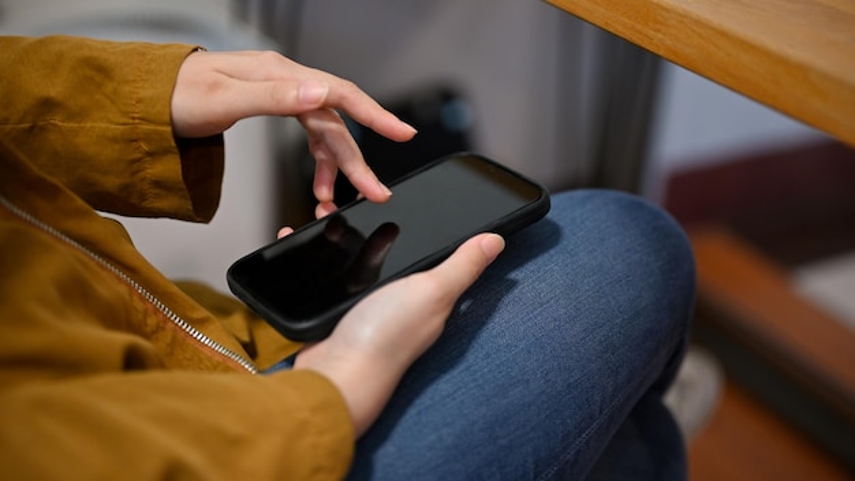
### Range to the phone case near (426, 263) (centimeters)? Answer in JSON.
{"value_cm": 57.0}

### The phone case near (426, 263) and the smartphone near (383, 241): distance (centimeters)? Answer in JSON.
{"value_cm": 3.2}

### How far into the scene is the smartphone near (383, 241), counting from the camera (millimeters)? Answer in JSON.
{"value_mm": 594}

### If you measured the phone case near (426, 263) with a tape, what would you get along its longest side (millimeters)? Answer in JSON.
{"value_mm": 132}

